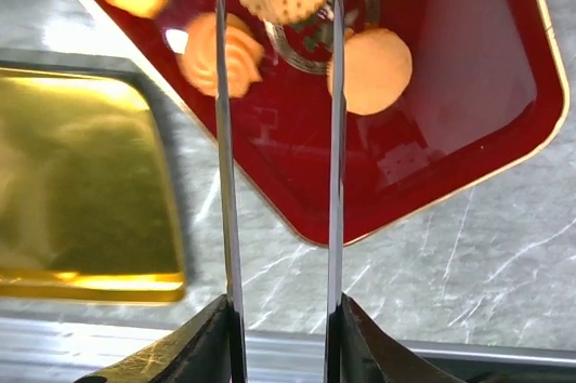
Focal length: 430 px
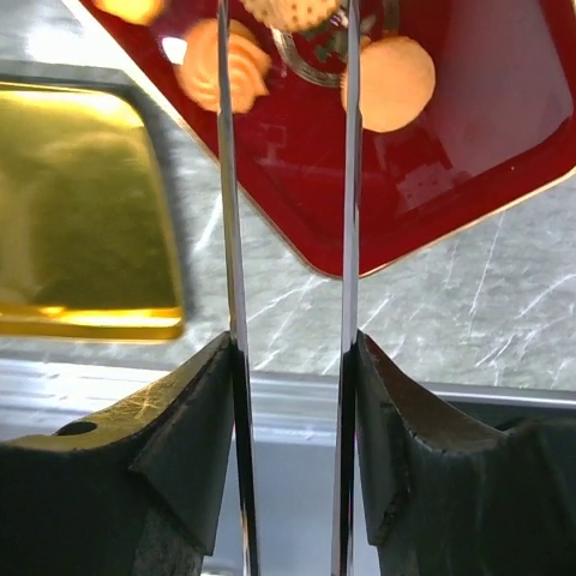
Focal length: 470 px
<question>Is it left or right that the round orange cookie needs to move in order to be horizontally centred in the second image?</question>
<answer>left</answer>
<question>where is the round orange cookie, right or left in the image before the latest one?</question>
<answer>right</answer>
